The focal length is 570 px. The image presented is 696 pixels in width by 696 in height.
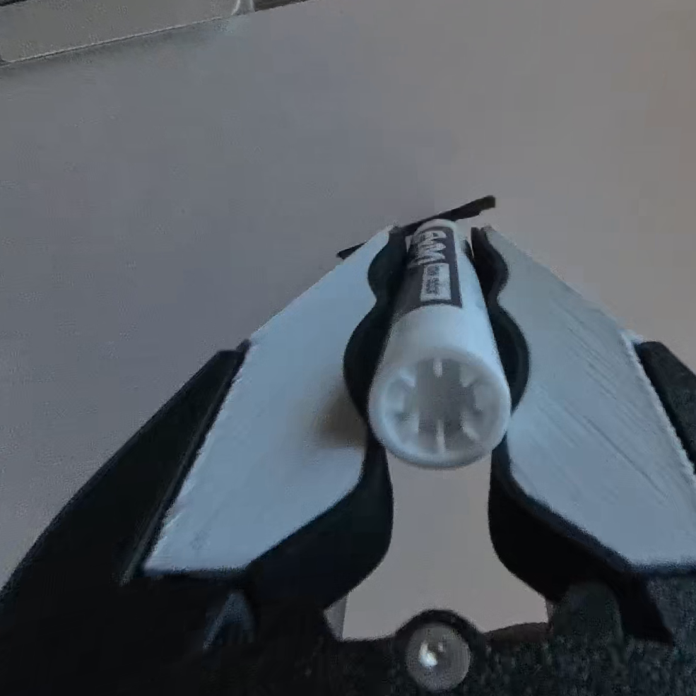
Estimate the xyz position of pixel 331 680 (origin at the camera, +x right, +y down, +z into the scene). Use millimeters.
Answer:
(-1, 29, 54)

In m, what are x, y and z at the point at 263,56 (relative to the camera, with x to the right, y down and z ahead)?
(-0.027, -0.101, 0.193)

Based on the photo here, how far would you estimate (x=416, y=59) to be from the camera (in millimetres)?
174

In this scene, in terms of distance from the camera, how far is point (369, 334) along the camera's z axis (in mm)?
98

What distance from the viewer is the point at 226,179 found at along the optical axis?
206 mm

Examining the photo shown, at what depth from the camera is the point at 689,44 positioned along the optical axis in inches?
5.63

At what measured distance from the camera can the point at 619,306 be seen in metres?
0.163

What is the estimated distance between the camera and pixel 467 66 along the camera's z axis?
168mm

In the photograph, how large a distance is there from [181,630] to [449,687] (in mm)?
27

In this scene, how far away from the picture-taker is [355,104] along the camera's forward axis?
184 millimetres

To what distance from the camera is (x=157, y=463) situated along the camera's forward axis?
8.2cm

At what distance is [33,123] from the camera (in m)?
0.230

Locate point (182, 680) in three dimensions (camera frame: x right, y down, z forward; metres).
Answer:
(-0.013, 0.029, 0.056)
